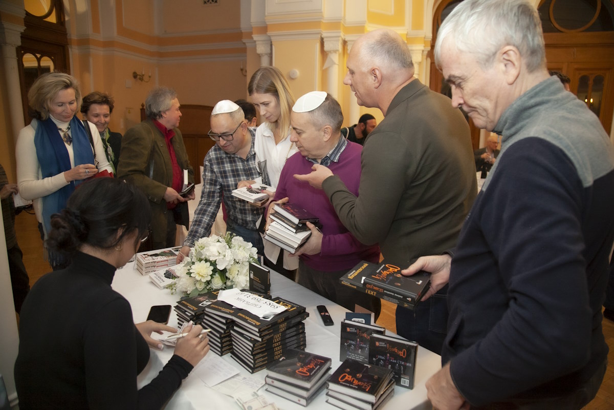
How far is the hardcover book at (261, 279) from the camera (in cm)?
185.5
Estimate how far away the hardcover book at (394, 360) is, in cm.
134.8
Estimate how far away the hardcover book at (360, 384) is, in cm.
124.8
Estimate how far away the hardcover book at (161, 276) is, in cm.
218.0
